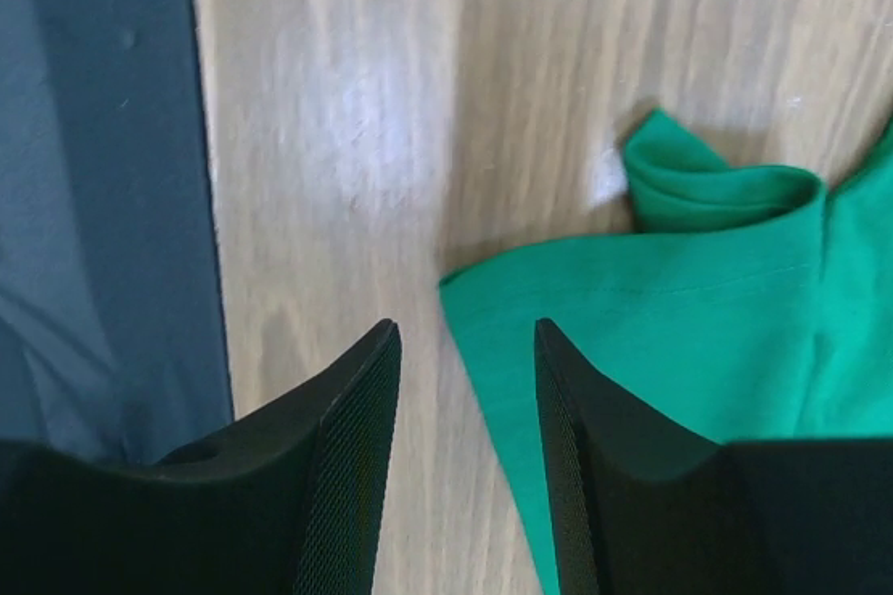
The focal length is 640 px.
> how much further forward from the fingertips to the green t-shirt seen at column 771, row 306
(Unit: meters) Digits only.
0.017
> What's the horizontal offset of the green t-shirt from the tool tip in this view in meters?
right by 0.082
